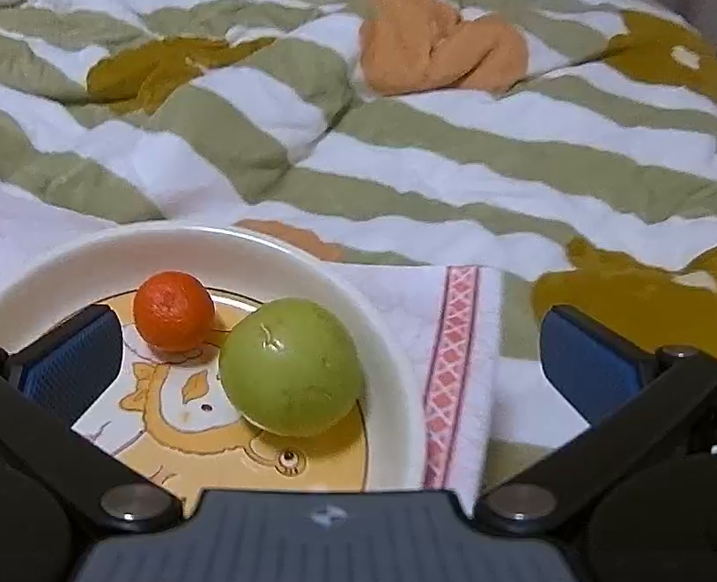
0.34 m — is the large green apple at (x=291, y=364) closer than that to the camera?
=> Yes
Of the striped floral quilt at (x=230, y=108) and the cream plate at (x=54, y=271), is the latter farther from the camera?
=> No
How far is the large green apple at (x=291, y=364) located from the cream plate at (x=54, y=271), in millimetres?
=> 124 mm
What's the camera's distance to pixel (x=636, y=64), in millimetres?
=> 810 mm
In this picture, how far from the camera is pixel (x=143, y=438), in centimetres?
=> 26.5 cm
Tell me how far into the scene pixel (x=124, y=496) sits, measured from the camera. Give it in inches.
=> 2.5 in
